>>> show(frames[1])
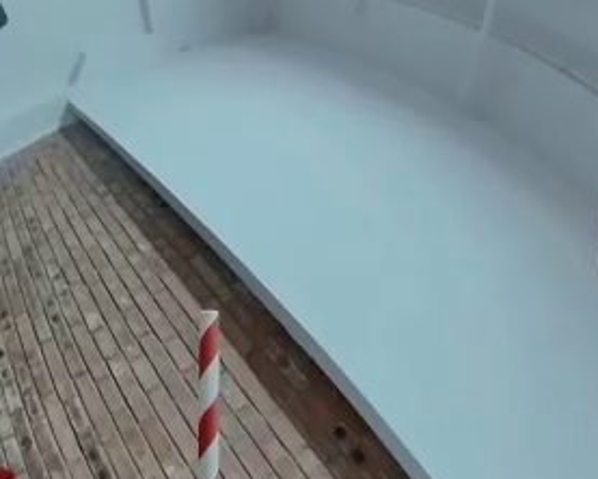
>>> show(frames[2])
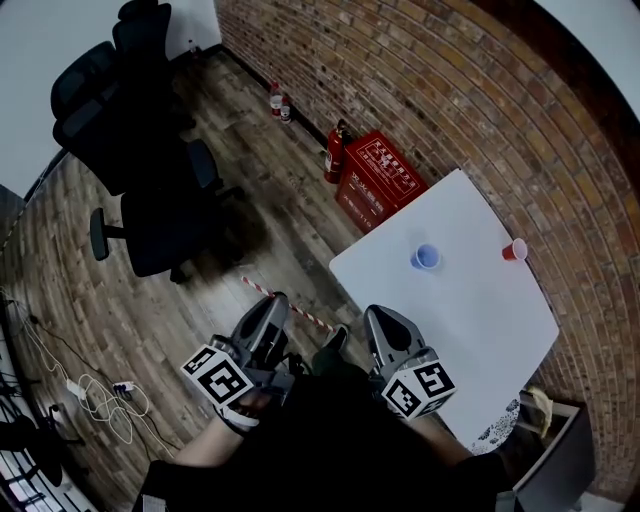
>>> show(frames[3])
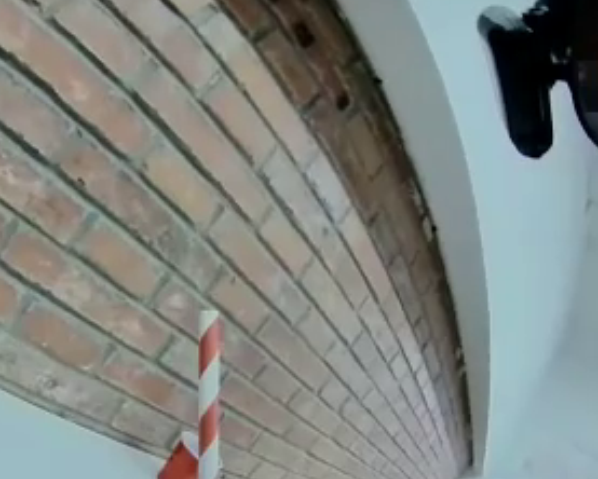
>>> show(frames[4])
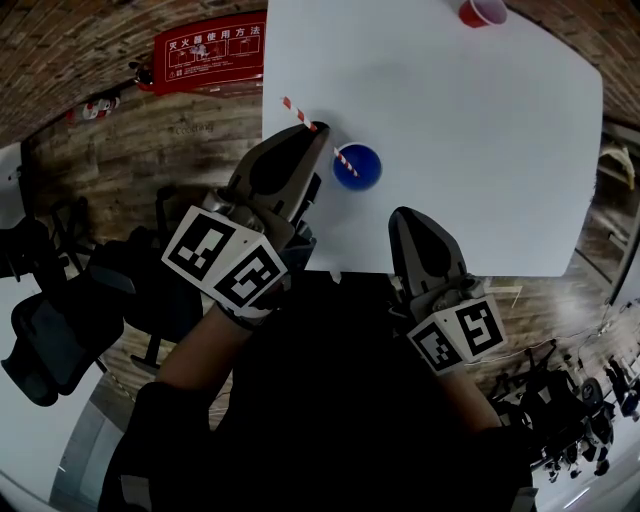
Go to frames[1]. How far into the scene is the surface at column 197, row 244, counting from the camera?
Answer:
About 1.252 metres
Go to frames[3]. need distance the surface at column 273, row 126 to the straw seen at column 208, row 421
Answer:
About 0.469 metres
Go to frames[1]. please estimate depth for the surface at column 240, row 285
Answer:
About 1.130 metres
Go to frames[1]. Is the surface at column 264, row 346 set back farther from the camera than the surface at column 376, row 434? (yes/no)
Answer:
Yes
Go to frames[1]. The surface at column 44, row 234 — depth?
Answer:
About 1.248 metres
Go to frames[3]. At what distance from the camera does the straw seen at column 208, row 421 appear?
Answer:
About 0.093 metres
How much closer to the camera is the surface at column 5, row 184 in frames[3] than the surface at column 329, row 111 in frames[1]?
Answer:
1.547 metres
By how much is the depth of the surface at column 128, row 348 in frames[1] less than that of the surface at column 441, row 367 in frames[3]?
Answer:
0.262 metres
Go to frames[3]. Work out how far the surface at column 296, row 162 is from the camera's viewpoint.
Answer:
About 0.543 metres
